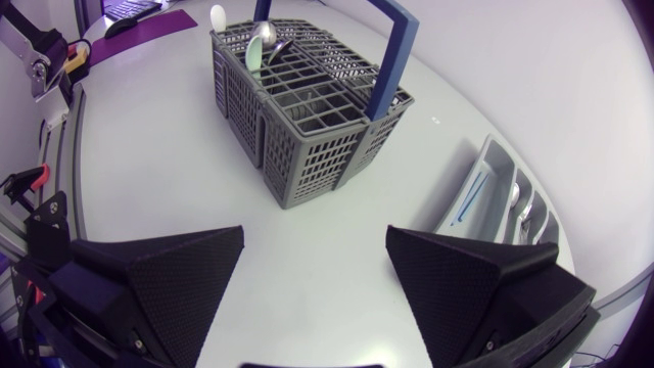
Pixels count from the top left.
(1) Compared with the surface at (269,83), is the surface at (199,94) closer to the camera?
Solution: No.
(2) Assess if the surface at (176,153) is at a larger distance from the camera than the surface at (367,102).
Solution: Yes.
(3) Report the depth value at the surface at (248,260). Measure in meters.
Solution: 0.21 meters.
(4) I need to know which is nearer the camera, the surface at (371,50) or the surface at (349,55).
Solution: The surface at (349,55).
